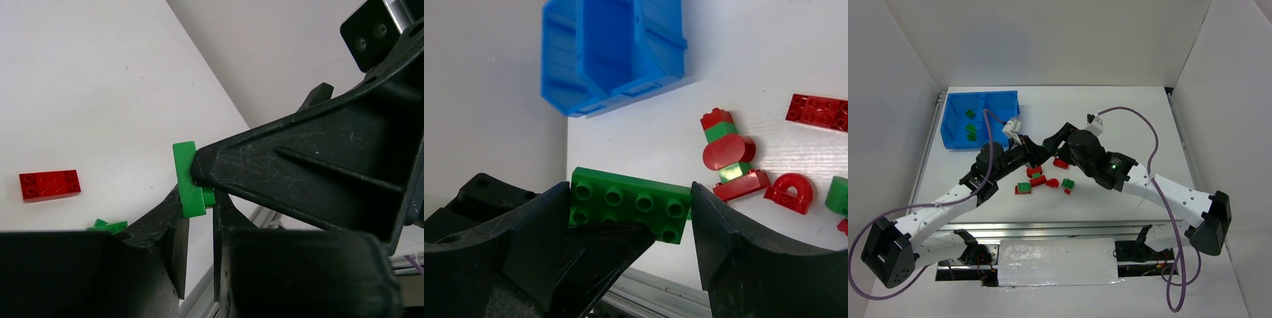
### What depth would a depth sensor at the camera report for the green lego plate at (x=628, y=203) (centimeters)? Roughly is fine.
14cm

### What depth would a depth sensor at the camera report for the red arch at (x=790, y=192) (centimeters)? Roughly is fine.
32cm

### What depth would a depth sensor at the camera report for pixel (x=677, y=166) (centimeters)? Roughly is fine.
45cm

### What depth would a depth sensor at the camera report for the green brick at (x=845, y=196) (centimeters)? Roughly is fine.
27cm

